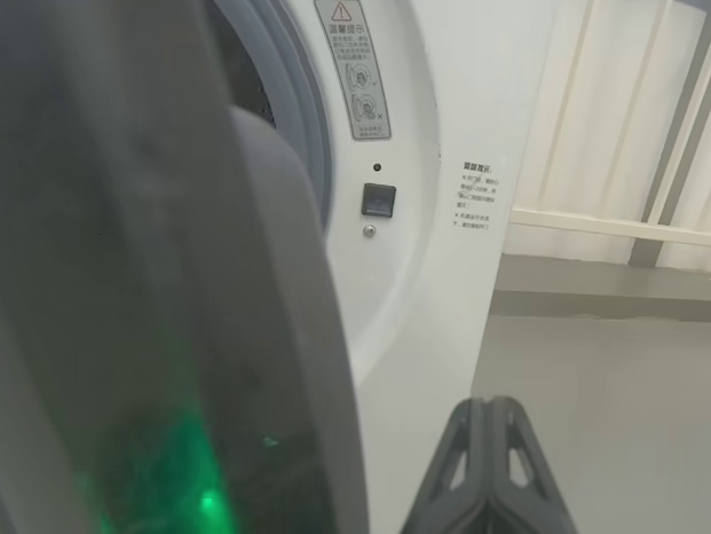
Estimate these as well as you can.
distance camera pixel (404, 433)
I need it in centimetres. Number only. 45.2
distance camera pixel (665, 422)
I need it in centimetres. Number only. 91.6
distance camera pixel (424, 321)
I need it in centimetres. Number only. 40.9
